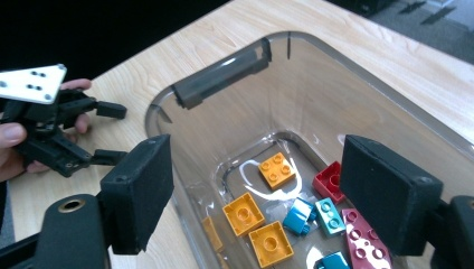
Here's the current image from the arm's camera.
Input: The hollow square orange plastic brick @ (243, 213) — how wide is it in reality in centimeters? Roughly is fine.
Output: 3
